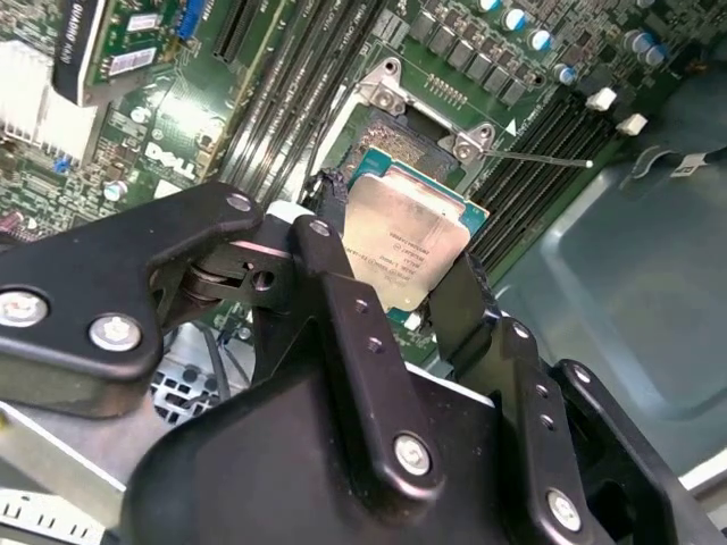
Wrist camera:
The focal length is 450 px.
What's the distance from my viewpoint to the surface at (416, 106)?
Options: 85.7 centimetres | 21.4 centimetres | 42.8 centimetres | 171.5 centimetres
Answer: 21.4 centimetres
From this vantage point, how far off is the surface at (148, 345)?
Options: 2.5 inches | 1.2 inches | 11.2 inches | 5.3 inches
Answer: 2.5 inches
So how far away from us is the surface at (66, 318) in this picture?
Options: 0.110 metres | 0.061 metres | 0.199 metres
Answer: 0.061 metres
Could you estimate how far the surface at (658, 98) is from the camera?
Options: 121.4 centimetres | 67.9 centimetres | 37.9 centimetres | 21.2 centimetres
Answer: 21.2 centimetres
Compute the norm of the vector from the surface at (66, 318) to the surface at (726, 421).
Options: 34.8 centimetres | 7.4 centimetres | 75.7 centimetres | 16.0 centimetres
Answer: 16.0 centimetres
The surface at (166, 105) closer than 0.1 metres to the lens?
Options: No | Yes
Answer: No
